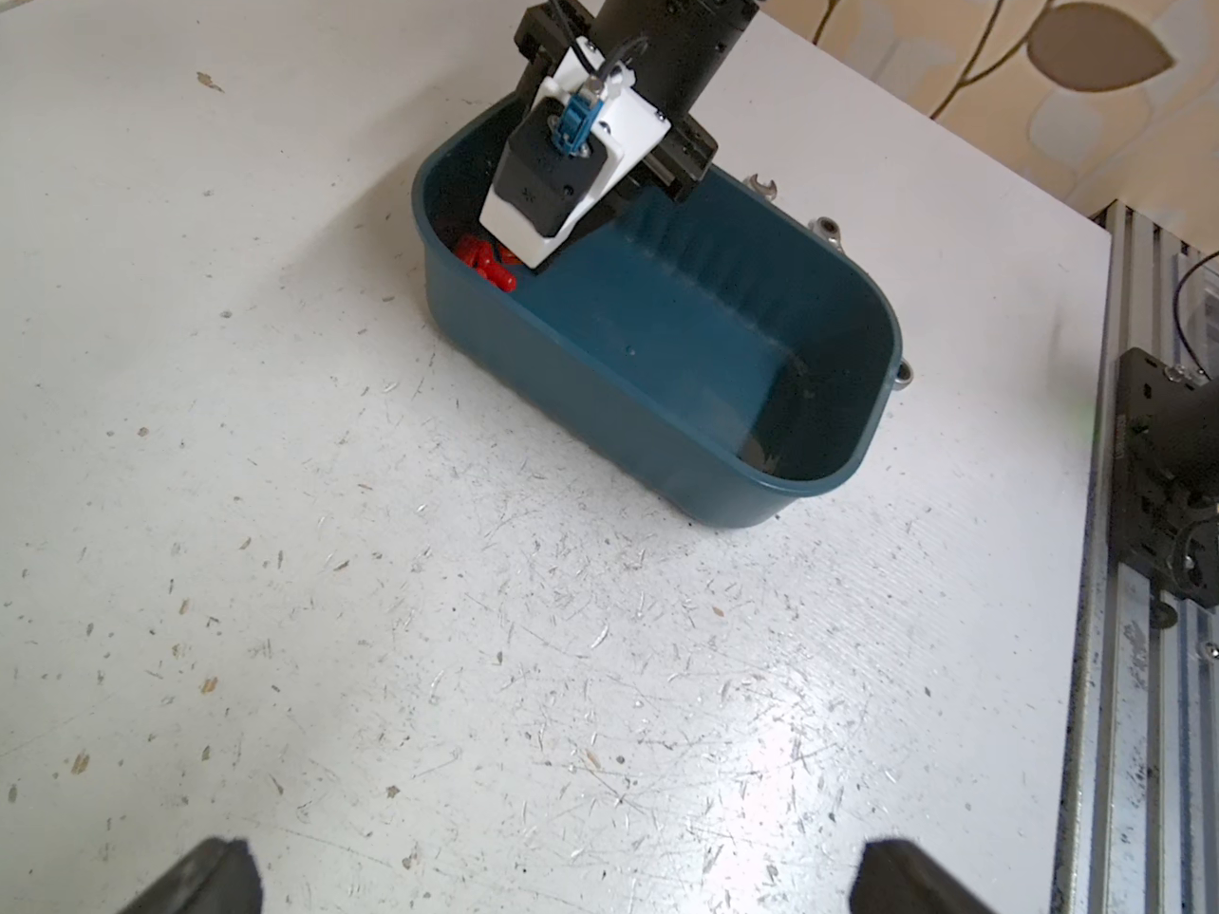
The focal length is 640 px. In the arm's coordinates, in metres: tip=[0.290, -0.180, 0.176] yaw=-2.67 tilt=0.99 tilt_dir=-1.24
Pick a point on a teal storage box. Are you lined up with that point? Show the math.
Teal storage box: pixel (703, 337)
Spot straight below the gripper: (462, 877)
Offset right in the image ≈ 0.126 m
Offset up in the image ≈ 0.269 m
Image right, in the arm's axes = (cos(yaw), sin(yaw)) = (cos(-2.67), sin(-2.67)) = (-0.891, -0.454)
Image up, in the arm's axes = (-sin(yaw), cos(yaw)) = (0.454, -0.891)
Move = offset right * image right + offset up * image up = 0.126 * (-0.891, -0.454) + 0.269 * (0.454, -0.891) = (0.010, -0.297) m
Goal = tip + move = (0.290, -0.180) + (0.010, -0.297) = (0.300, -0.477) m
Distance to move = sqrt(0.010^2 + (-0.297)^2) = 0.297 m
Lined up (within 0.02 m)? 0.297 >= 0.02, so no
